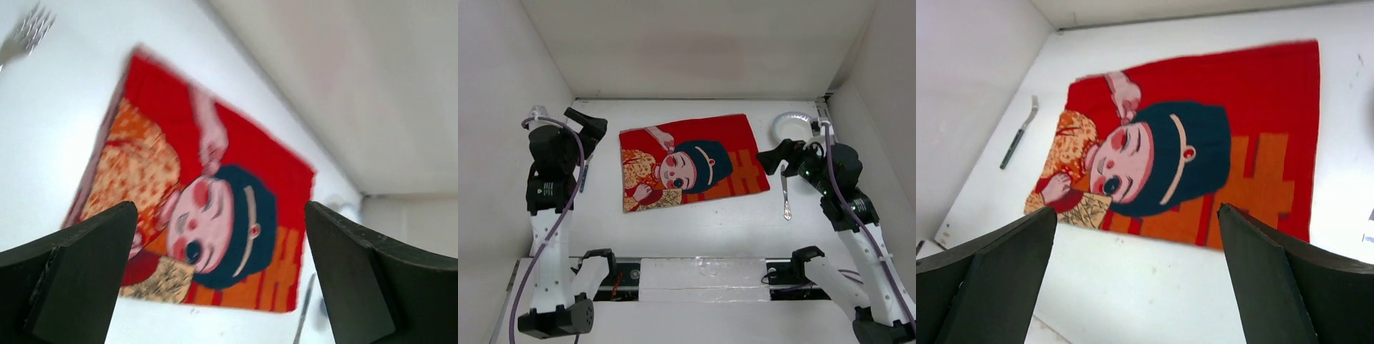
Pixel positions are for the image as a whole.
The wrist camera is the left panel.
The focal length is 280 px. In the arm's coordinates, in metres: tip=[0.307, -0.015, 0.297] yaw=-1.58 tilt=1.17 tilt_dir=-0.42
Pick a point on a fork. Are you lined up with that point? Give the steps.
Fork: pixel (25, 32)
Where the gripper would land, going straight down: (76, 207)
Gap right in the picture ≈ -0.067 m
Gap up in the picture ≈ 0.208 m
Picture right, in the arm's axes = (cos(yaw), sin(yaw)) = (cos(-1.58), sin(-1.58)) = (-0.009, -1.000)
Picture up, in the arm's axes = (-sin(yaw), cos(yaw)) = (1.000, -0.009)
Move = gap right * picture right + gap up * picture up = -0.067 * (-0.009, -1.000) + 0.208 * (1.000, -0.009) = (0.209, 0.065) m
New position = tip + move = (0.307, -0.015) + (0.209, 0.065) = (0.516, 0.050) m
Distance to move = sqrt(0.209^2 + 0.065^2) = 0.219 m
Lined up (within 0.02 m)? 0.219 >= 0.02, so no
